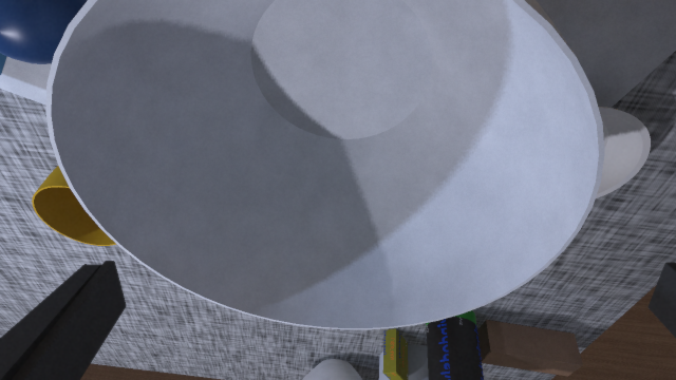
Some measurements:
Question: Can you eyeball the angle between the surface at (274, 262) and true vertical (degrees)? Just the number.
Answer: 16

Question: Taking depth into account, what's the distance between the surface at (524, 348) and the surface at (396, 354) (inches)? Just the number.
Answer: 5.7

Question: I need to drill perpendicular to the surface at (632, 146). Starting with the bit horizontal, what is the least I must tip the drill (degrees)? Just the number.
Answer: 37

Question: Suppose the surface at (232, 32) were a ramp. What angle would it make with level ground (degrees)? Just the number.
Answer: 44

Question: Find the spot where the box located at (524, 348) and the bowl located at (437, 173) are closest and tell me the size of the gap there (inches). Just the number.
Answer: 9.9

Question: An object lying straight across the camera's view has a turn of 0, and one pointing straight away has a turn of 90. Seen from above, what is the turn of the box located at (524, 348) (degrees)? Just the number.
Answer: 9

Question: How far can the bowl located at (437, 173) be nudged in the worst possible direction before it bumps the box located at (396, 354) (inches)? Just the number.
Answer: 10.0

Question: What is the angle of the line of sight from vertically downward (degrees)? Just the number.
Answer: 47

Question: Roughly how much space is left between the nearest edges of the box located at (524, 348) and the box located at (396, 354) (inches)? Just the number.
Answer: 3.5

